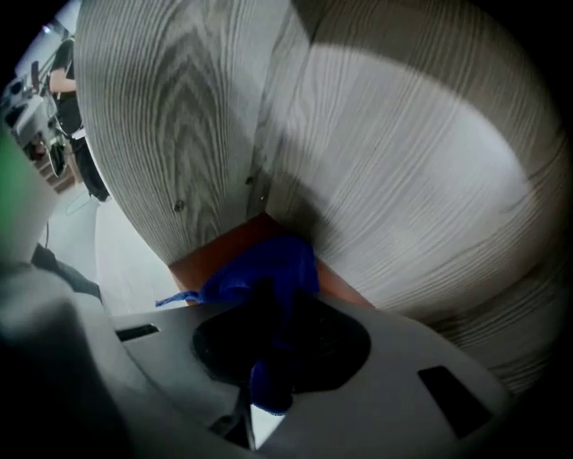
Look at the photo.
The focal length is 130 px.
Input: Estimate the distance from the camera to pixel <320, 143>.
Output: Pixel <320, 143> appears at a camera distance of 3.8 in.
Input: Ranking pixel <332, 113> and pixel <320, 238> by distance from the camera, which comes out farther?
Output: When pixel <332, 113> and pixel <320, 238> are compared by camera distance, the farther is pixel <320, 238>.
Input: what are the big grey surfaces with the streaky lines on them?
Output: they're panels with a wood-grain finish.
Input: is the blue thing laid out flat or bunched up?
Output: bunched up
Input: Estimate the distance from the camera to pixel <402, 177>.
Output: The camera depth at pixel <402, 177> is 2.7 in.
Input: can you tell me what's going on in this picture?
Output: a fisheye view from a gripper shows something blue and crumpled in a corner between grey wood-grain panels, with a person partly visible in the background at the upper left.
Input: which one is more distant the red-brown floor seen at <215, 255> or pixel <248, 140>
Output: When the red-brown floor seen at <215, 255> and pixel <248, 140> are compared by camera distance, the farther is the red-brown floor seen at <215, 255>.
